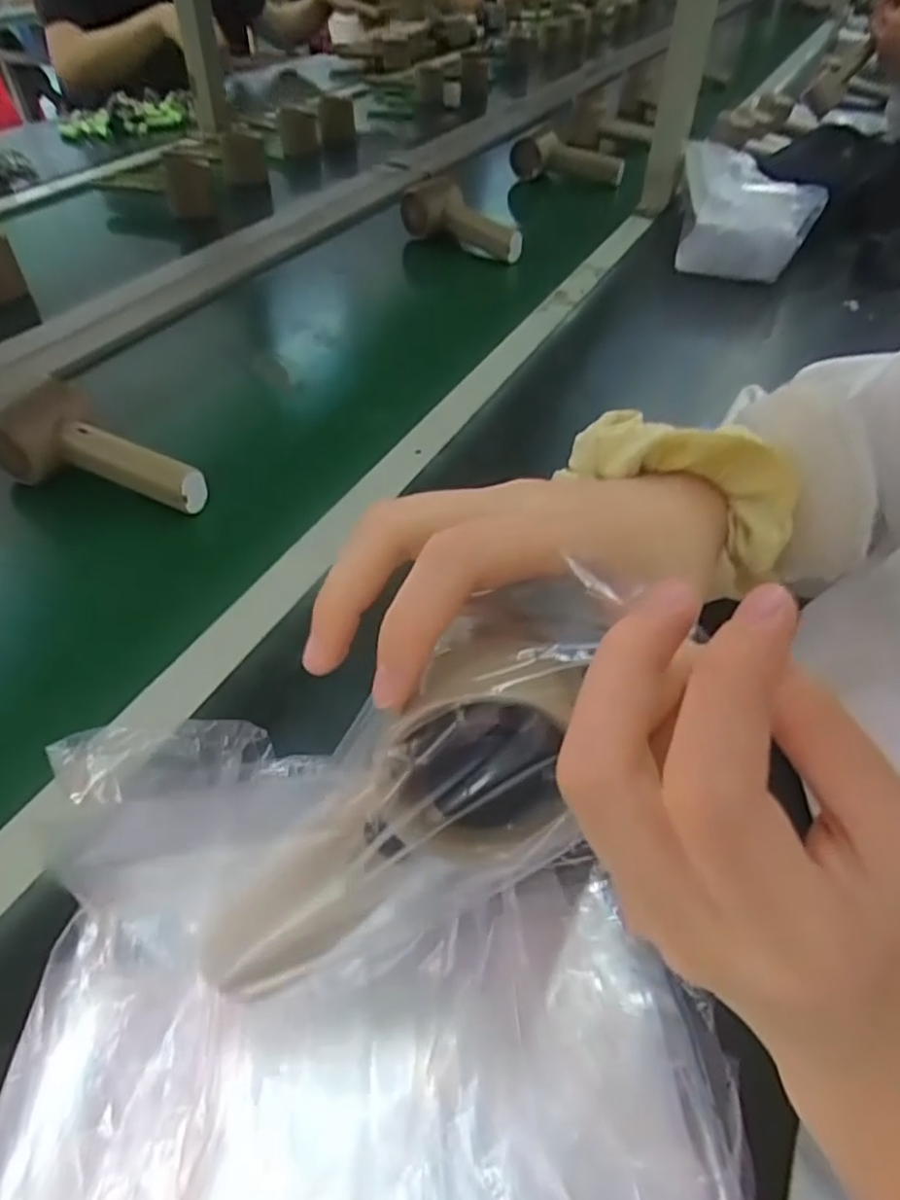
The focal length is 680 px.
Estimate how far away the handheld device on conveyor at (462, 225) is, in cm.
75.8
